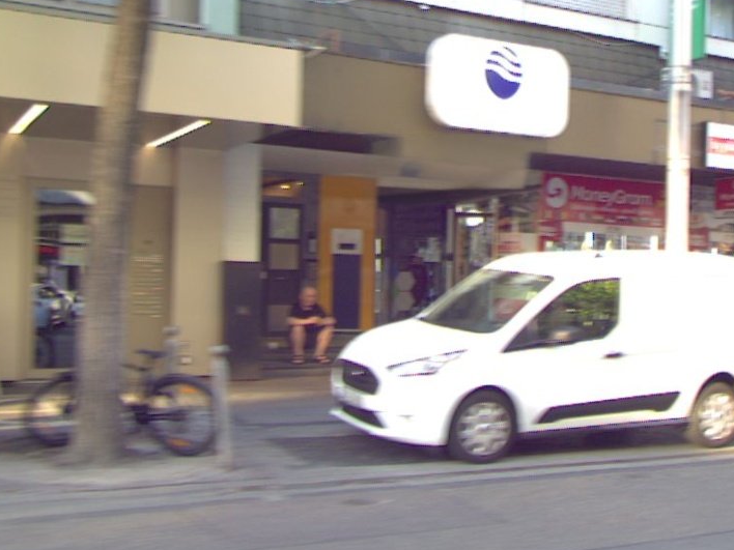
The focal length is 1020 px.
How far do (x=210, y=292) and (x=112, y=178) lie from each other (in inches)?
190

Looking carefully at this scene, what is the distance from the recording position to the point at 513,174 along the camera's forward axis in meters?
15.3

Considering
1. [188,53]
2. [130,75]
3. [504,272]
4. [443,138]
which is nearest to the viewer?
[130,75]

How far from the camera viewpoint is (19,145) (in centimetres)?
1212

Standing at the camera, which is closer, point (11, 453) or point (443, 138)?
point (11, 453)

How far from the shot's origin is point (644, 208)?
16357 millimetres

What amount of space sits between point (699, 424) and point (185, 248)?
6.52 m

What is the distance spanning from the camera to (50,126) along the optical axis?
12273 mm

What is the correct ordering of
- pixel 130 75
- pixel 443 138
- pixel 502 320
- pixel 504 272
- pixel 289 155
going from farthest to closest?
1. pixel 289 155
2. pixel 443 138
3. pixel 504 272
4. pixel 502 320
5. pixel 130 75

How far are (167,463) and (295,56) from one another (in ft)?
15.3

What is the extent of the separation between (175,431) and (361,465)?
1.70 m

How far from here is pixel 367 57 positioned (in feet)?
37.1

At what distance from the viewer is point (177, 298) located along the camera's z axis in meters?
12.8

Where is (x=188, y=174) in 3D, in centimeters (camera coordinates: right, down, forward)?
(-222, -121, 1289)

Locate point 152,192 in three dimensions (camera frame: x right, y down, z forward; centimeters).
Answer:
(-266, -98, 1285)

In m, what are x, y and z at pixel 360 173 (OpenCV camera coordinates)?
(-0.10, -1.60, 16.88)

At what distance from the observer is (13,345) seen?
1211 cm

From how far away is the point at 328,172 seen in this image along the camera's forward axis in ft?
55.1

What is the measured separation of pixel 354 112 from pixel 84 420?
4.65m

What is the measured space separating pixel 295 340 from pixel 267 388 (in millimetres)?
2109

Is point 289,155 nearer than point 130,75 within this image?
No

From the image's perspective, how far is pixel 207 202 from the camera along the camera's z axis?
13.0 metres

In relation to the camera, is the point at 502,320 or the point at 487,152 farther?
the point at 487,152
